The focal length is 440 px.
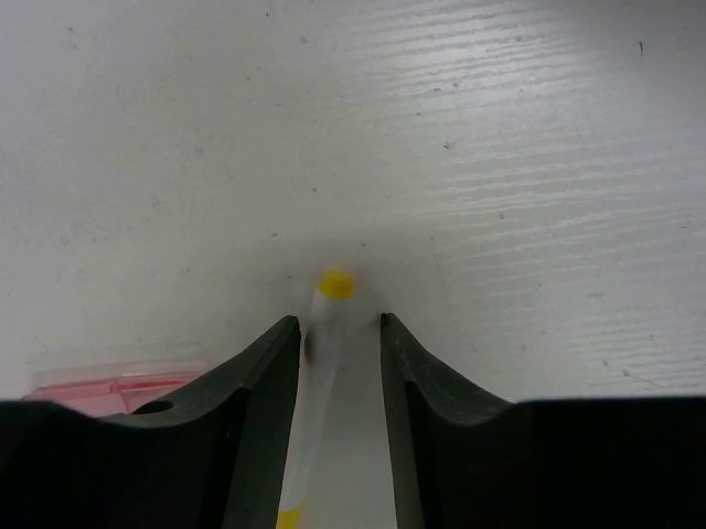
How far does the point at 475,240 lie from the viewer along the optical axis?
0.139m

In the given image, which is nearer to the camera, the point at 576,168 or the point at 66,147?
the point at 576,168

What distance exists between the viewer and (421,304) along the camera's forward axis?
14.6 cm

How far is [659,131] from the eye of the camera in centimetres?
12.5

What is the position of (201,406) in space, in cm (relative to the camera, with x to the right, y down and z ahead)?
(-2.6, 2.4, 7.4)

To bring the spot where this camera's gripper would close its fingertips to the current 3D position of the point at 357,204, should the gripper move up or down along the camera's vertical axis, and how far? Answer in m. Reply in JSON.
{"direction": "up", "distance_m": 0.040}

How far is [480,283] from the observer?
14.2cm

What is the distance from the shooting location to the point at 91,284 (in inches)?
6.41

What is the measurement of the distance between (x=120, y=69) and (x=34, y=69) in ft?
0.106

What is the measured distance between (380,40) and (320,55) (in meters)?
0.019

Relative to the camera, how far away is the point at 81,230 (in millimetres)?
159

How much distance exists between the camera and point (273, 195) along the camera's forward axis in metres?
0.146

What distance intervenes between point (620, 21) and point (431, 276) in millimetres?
90

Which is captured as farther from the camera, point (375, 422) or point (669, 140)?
point (375, 422)

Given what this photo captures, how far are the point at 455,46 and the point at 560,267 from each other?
7.5 cm

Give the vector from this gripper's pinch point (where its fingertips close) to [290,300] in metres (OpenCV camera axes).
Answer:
(-0.017, -0.008, 0.003)

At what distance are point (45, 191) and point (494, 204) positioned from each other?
0.158 metres

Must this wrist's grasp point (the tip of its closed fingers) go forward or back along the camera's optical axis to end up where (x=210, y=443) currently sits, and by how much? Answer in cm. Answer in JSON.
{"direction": "back", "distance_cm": 9.0}

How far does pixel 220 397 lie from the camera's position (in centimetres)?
8.0

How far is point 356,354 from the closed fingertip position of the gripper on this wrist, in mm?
13

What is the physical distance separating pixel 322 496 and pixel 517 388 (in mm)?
85

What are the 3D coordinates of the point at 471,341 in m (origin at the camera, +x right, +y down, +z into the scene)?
(0.039, 0.025, 0.146)

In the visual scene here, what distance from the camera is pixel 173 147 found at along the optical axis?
147 mm

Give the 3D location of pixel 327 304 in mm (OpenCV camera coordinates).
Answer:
(-10, 13, 151)

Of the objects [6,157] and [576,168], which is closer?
[576,168]
